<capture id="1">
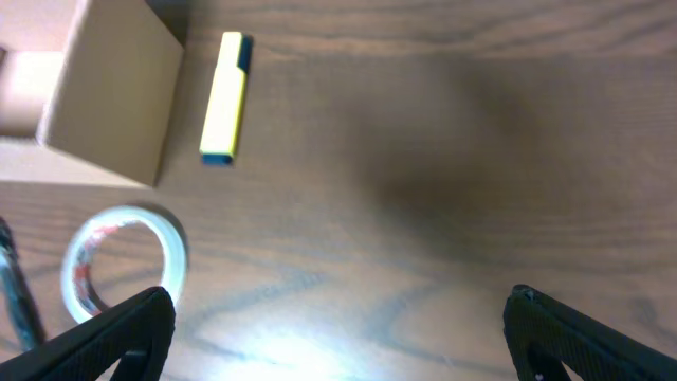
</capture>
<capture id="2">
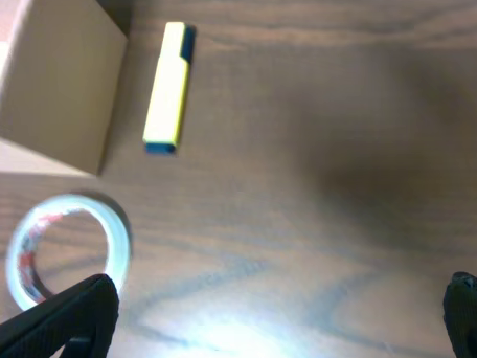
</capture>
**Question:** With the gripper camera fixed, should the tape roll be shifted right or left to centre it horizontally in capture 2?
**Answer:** right

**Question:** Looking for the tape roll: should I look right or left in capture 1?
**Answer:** left

